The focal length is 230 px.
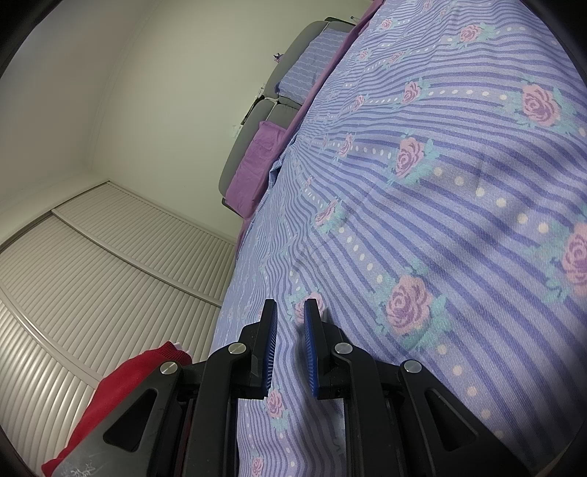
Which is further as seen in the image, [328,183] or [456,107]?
[328,183]

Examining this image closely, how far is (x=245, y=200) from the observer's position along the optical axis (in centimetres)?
152.0

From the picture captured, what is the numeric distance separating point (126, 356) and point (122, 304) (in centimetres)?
33.6

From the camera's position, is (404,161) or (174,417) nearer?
(174,417)

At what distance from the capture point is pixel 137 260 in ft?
4.321

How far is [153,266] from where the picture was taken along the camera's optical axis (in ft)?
4.487

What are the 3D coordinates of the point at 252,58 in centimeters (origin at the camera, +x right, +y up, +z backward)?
(-33.7, 159.7, -139.3)

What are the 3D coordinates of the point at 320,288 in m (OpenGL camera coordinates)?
(0.015, -0.023, -0.121)

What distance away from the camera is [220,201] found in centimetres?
197.9

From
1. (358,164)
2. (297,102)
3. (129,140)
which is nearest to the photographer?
(358,164)

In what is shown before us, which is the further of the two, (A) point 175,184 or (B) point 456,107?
(A) point 175,184

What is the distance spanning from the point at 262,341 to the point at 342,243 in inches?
2.60

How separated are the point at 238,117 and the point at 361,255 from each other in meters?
1.954

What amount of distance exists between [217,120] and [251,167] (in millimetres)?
672

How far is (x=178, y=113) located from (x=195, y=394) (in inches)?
87.01

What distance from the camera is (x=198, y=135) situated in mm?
1694

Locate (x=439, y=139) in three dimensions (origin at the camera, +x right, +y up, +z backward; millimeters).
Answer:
(60, 44, -70)

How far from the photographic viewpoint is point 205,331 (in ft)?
3.982

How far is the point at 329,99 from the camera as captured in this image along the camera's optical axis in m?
0.343

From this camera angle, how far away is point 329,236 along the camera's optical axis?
0.427 feet

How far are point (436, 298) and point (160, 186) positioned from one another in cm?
234.0

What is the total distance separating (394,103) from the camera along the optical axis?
113 mm

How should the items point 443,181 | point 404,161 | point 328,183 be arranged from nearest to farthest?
point 443,181 → point 404,161 → point 328,183
